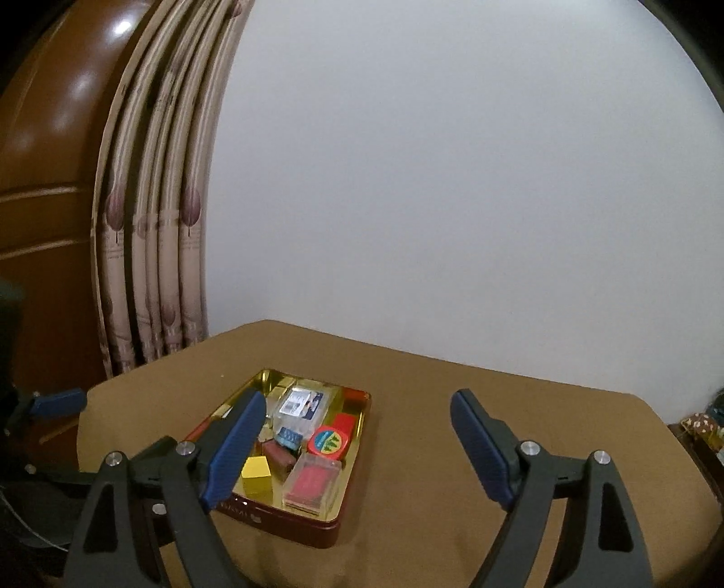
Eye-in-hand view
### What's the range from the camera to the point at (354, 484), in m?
It's about 0.268 m away.

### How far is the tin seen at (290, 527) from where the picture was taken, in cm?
Maybe 17.9 cm.

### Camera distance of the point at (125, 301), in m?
The depth is 0.688 m.

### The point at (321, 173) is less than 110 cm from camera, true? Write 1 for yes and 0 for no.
1

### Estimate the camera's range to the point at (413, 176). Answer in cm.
About 59.5 cm.

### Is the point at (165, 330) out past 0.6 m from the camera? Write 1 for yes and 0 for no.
1

